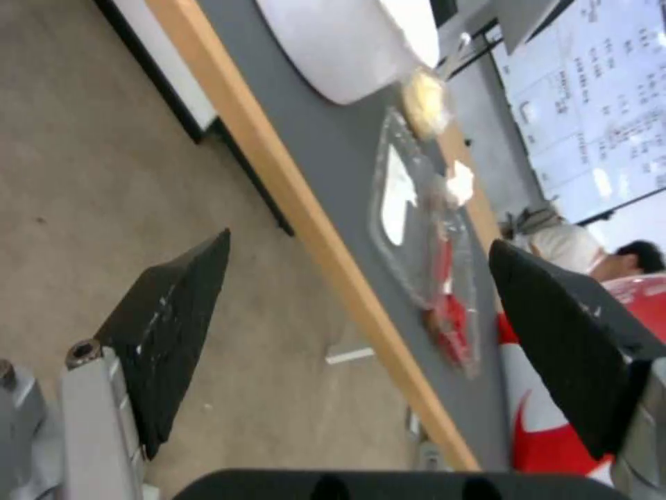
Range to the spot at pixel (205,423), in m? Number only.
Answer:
0.855
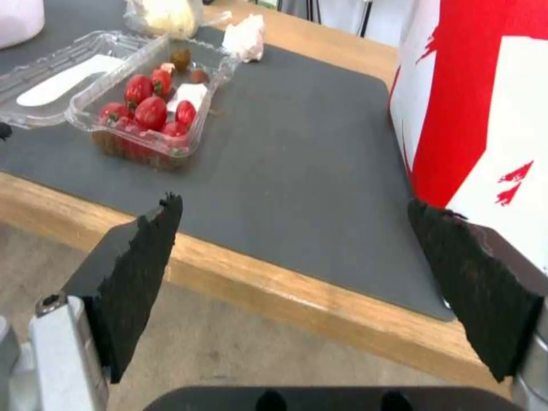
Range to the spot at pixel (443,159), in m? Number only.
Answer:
0.205
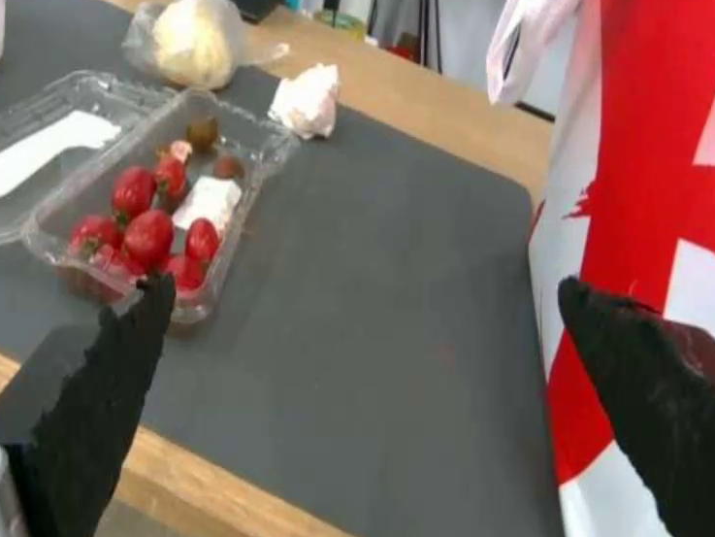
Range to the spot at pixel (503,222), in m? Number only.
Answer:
0.479
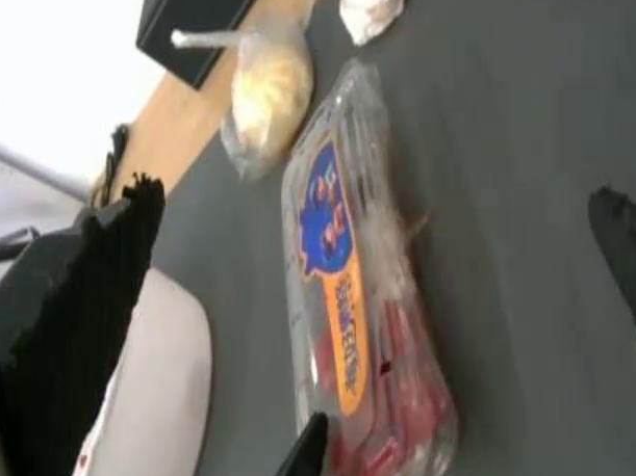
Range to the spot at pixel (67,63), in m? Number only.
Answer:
0.890
